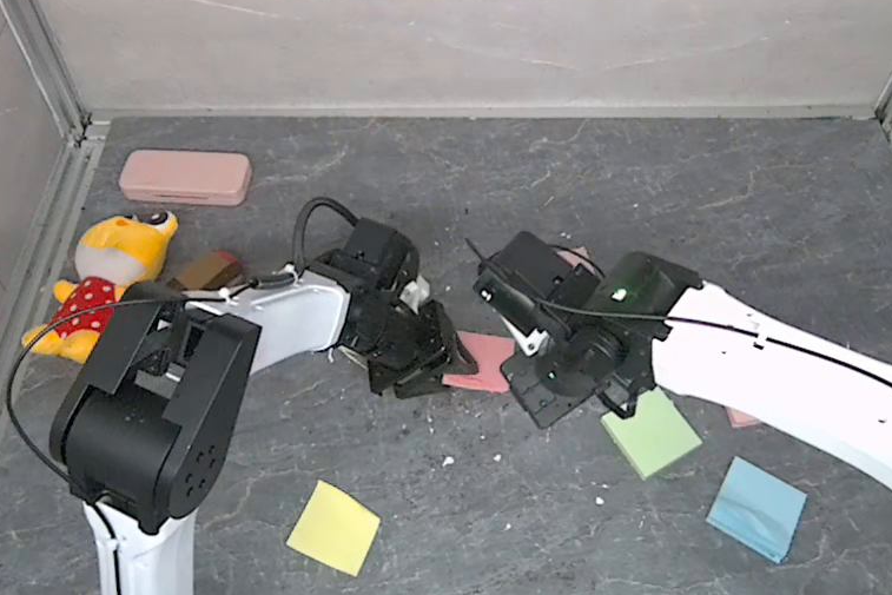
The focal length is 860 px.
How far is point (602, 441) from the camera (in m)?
0.924
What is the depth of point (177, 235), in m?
1.063
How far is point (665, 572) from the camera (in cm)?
84.1
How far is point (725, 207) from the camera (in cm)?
112.5
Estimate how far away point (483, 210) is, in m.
1.130
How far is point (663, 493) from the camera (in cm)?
89.2
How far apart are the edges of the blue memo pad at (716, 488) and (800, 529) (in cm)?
8.5
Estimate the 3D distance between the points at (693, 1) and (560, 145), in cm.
25.9
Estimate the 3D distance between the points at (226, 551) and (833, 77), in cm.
101.1
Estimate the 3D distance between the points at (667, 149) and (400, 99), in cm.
38.8
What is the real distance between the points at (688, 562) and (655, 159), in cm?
53.4
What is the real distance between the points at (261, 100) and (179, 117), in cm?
11.8
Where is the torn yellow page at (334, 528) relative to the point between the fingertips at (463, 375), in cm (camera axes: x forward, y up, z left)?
-8.9, -13.5, 13.3
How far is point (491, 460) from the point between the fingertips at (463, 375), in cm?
9.7
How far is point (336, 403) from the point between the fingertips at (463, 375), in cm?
14.5
